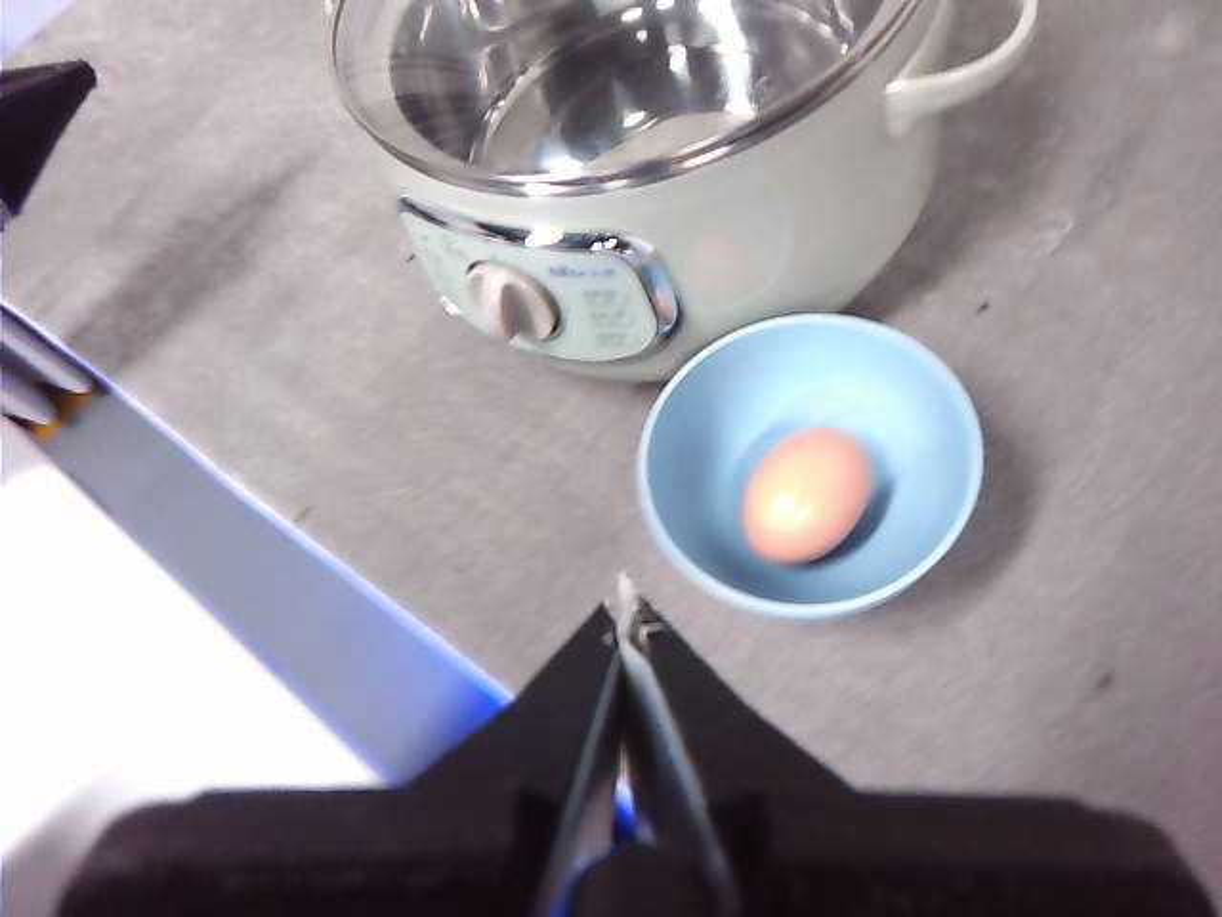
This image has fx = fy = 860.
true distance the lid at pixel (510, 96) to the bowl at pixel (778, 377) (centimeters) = 19
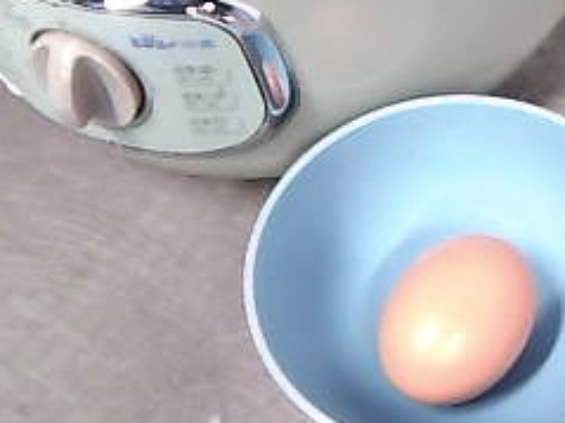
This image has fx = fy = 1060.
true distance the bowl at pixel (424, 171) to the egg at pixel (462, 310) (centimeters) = 6
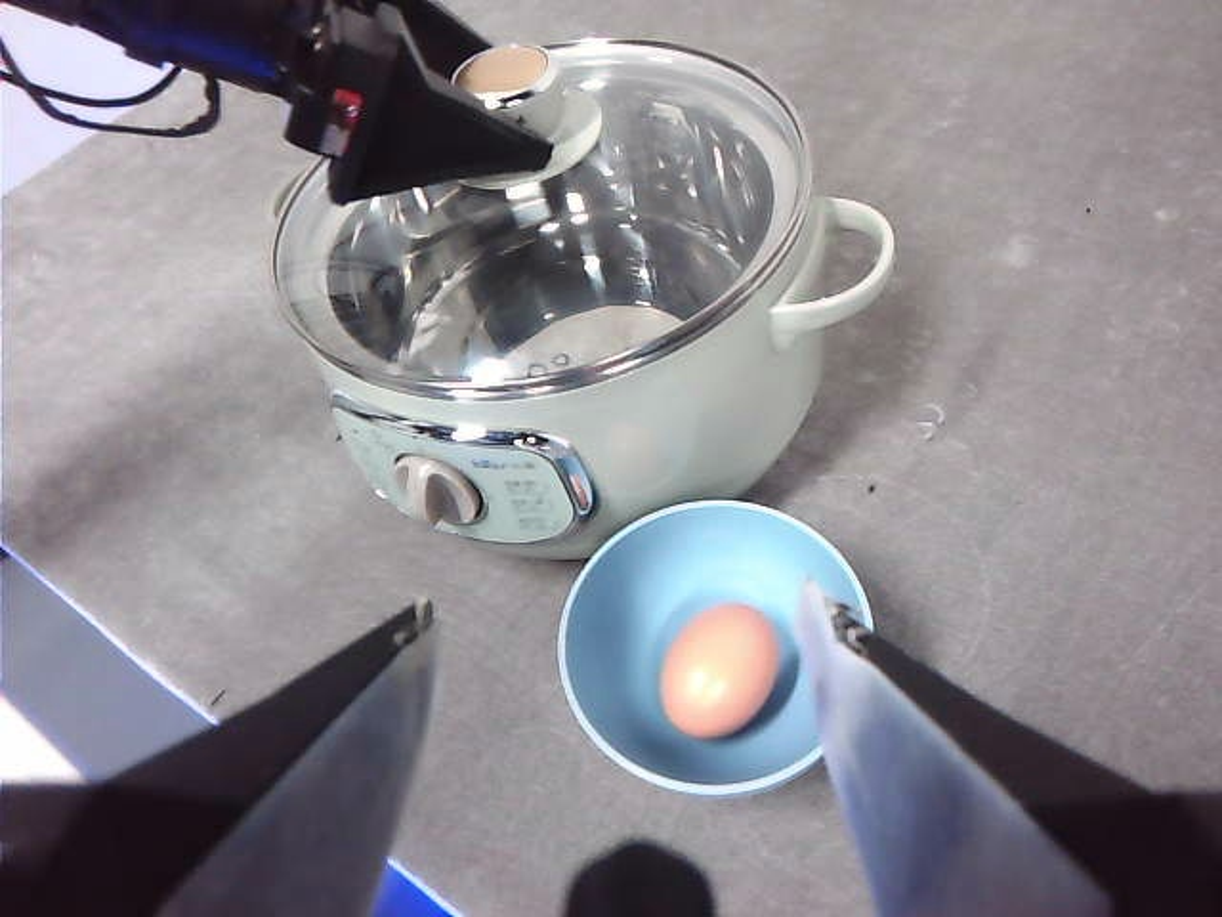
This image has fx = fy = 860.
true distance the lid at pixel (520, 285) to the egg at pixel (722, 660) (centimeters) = 24
